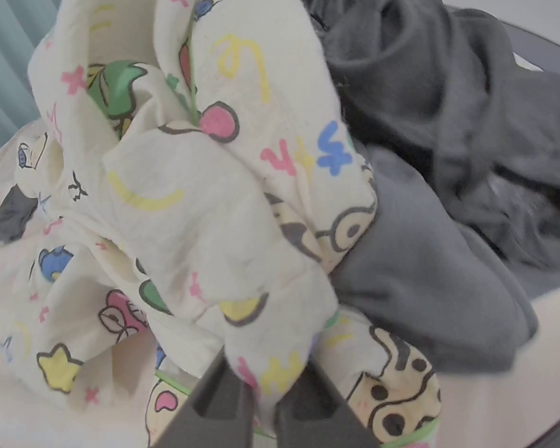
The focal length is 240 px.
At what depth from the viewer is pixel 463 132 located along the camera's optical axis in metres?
0.071

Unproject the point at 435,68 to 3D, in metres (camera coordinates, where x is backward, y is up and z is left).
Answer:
(-0.072, 0.055, -0.059)

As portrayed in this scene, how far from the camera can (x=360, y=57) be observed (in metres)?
0.088

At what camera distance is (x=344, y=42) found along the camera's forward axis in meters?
0.092

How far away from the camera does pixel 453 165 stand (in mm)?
77

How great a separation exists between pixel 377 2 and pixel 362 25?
1.3cm

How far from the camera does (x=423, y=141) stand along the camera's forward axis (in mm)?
79

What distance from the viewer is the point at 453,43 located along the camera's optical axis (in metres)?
0.064

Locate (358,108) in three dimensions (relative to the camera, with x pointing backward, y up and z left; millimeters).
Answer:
(-87, 44, -31)

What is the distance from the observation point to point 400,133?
0.082 meters

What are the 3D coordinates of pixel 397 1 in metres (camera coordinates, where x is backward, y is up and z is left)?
(-0.073, 0.091, -0.053)

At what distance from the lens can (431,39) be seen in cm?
6.8

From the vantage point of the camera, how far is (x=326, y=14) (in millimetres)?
111
